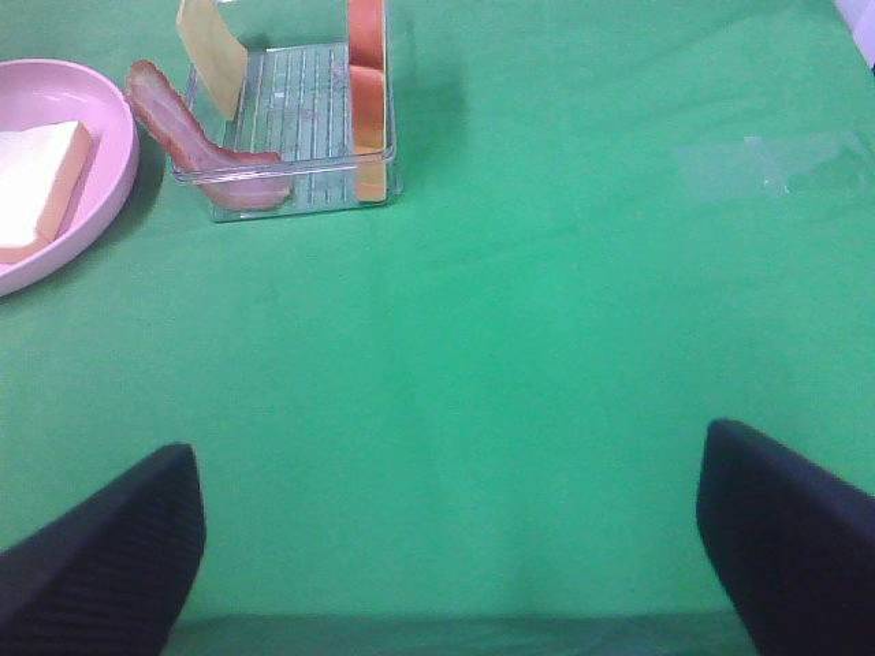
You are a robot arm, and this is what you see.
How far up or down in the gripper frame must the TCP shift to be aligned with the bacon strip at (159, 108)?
36 millimetres up
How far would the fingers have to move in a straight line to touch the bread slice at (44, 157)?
427 millimetres
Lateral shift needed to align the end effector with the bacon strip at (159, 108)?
150 millimetres left
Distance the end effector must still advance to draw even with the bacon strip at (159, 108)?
304 millimetres
